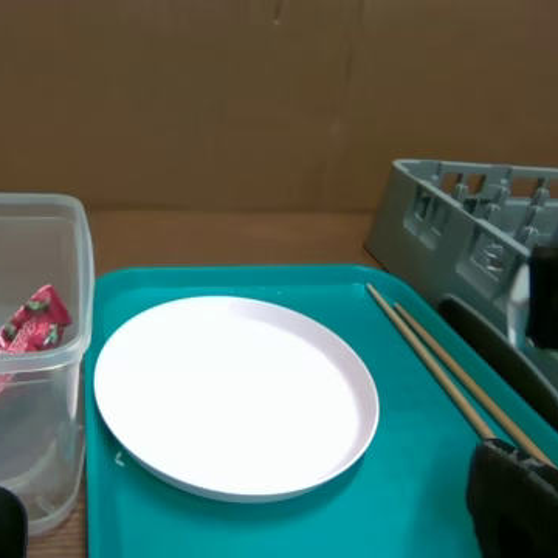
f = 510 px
Would you say the grey dish rack @ (467,214) is less than 7 inches from the gripper's fingertips? Return a boolean.
Answer:
false
Would you say the round white plate @ (236,388) is less than 21 inches from the gripper's fingertips? Return a boolean.
Answer:
true
